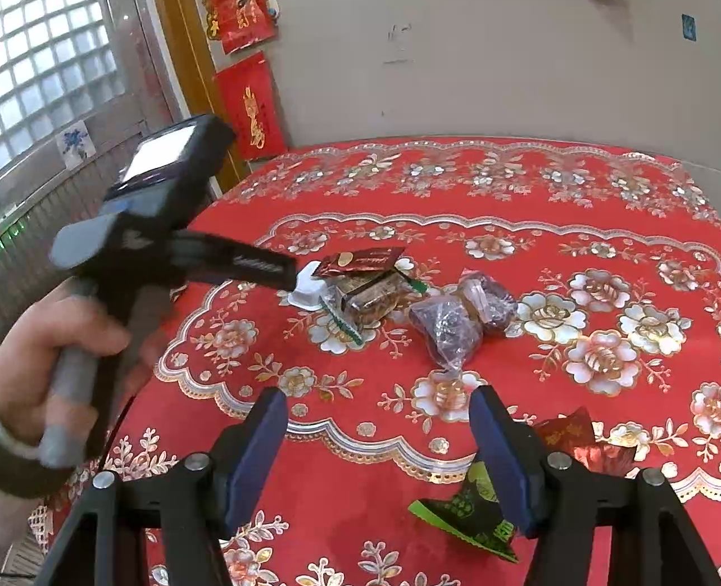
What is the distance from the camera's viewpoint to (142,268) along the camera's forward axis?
0.438 ft

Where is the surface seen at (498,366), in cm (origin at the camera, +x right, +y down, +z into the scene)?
(9.4, 5.0, 22.0)

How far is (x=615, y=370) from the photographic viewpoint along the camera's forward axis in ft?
0.61

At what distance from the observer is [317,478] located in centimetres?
18.9

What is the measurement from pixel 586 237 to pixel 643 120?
37.9 centimetres

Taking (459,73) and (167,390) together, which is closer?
(167,390)

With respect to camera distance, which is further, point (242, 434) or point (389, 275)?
point (389, 275)

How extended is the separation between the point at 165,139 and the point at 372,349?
0.21 metres

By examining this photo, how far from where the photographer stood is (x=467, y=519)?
0.429ft

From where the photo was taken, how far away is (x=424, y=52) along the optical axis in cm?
51.0

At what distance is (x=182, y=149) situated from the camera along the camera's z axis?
0.17 meters

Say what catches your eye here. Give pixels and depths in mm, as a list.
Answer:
- green-and-black wrapper (465, 512): 133 mm
- crumpled red foil wrapper (580, 439): 137 mm

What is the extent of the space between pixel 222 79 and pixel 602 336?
2.989 feet

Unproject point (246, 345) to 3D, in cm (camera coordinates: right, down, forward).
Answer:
(-10.1, 4.5, 29.2)

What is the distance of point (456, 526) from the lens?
5.21 inches

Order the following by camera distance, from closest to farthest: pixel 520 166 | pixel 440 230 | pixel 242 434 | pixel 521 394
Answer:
pixel 242 434, pixel 521 394, pixel 440 230, pixel 520 166

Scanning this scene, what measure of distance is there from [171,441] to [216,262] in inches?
6.48

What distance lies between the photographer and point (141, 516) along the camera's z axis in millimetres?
59
